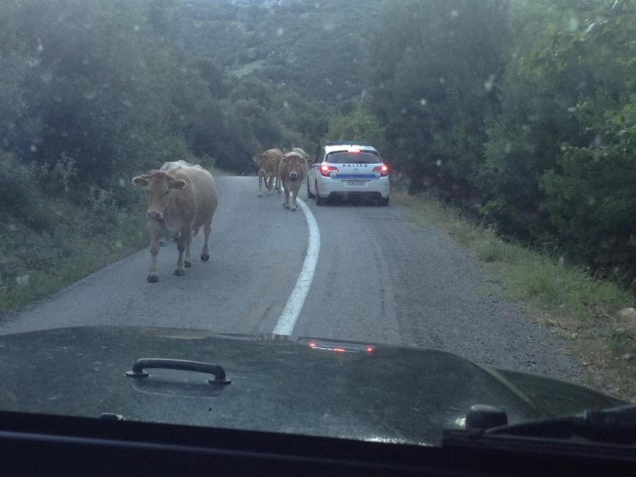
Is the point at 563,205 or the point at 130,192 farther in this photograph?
the point at 130,192

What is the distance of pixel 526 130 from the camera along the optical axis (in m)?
17.6

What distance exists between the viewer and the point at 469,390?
3.53 metres

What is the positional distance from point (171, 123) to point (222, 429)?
36966 millimetres

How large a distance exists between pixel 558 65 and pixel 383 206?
12.4m

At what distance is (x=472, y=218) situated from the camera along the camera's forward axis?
819 inches

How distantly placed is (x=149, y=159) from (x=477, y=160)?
9.22 metres

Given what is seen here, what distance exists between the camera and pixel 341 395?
334cm

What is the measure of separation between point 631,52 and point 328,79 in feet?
198

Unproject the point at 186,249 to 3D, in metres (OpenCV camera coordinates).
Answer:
(-2.05, 0.18, 11.98)

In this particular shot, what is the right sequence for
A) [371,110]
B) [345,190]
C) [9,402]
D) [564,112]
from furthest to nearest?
1. [371,110]
2. [345,190]
3. [564,112]
4. [9,402]

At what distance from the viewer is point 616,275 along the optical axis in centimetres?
1359

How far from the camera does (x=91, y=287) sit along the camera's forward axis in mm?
10328

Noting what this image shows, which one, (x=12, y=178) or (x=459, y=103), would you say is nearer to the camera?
(x=12, y=178)

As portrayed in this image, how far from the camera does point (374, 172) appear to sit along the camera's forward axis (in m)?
21.9

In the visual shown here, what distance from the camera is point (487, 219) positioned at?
2030 centimetres

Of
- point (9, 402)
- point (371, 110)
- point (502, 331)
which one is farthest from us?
point (371, 110)

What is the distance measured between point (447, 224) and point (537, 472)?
15.6 meters

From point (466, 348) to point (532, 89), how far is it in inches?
457

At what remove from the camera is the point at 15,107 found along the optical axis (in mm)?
13844

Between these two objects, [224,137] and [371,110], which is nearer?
[371,110]

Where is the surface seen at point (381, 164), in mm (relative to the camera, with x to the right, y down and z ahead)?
(1829, -2132, 22078)

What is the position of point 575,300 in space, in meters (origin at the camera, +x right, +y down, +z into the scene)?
(3.20, 0.78, 9.55)
